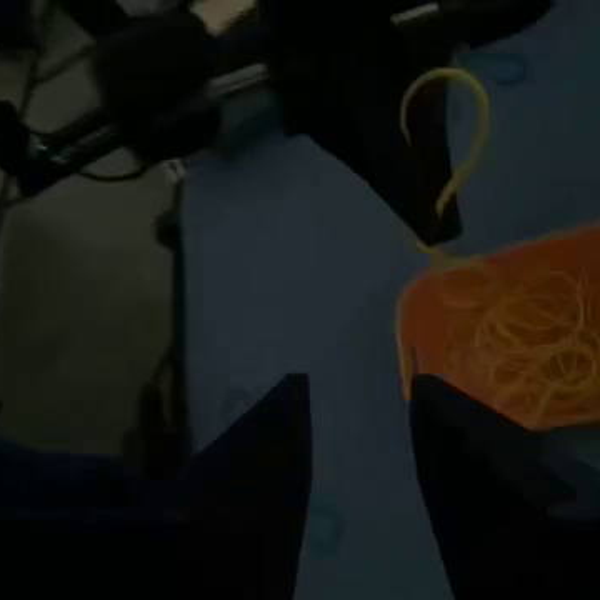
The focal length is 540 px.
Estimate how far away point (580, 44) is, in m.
0.42
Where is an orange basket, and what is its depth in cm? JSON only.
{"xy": [555, 325], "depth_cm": 33.2}
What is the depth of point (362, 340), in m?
0.41
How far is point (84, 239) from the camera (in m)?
2.13
